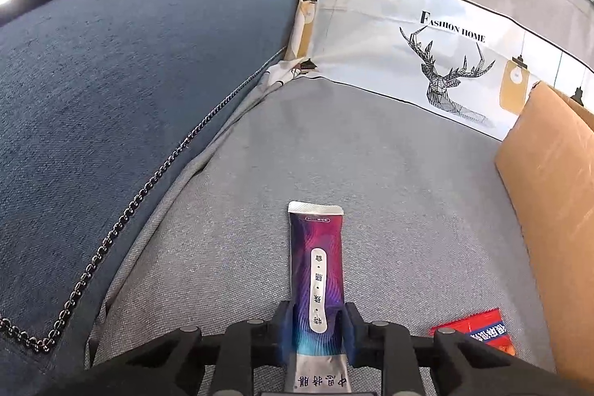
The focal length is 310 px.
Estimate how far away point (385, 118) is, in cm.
35.3
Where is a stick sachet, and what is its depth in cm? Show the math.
Pixel: (316, 274)
Edges: (292, 296), (343, 296)
Span in pixels = 343 - 292 = 51 px
Actual span ≈ 2.7 cm
Depth = focal length · actual span / span in pixels = 310 · 2.7 / 51 = 16.4 cm
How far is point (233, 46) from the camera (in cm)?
23.4
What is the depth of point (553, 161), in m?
0.223
